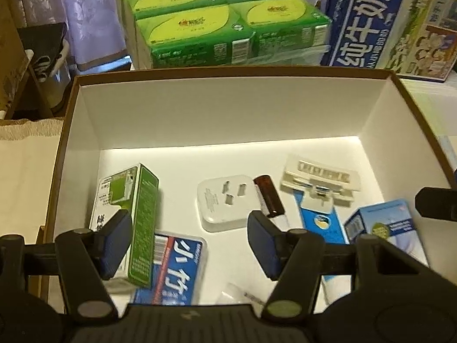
For the green carton seen at (142, 222), the stationary target, which direction must the white plug adapter be moved horizontally in the image? Answer: left
width of the white plug adapter more than 6 inches? Write 1 for yes and 0 for no. Answer: 0
On screen, is the white plug adapter positioned down or up compared with the blue packet? Answer: up
